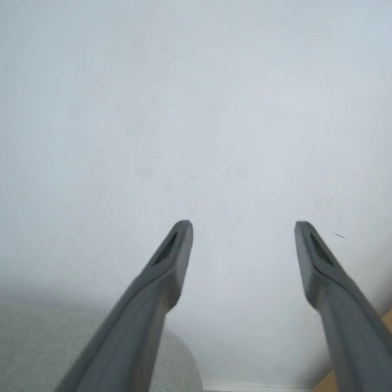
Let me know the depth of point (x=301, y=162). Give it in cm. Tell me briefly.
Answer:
Seen from the camera, point (x=301, y=162) lies at a depth of 40.8cm.
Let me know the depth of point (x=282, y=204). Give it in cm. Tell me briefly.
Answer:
Seen from the camera, point (x=282, y=204) lies at a depth of 44.3cm.
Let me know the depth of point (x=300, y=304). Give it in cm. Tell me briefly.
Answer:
Seen from the camera, point (x=300, y=304) lies at a depth of 56.2cm.
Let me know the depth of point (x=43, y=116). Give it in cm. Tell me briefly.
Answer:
Seen from the camera, point (x=43, y=116) lies at a depth of 36.0cm.
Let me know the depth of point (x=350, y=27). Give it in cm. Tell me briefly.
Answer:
Seen from the camera, point (x=350, y=27) lies at a depth of 32.4cm.
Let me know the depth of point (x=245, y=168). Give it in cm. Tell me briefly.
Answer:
Seen from the camera, point (x=245, y=168) lies at a depth of 40.9cm.
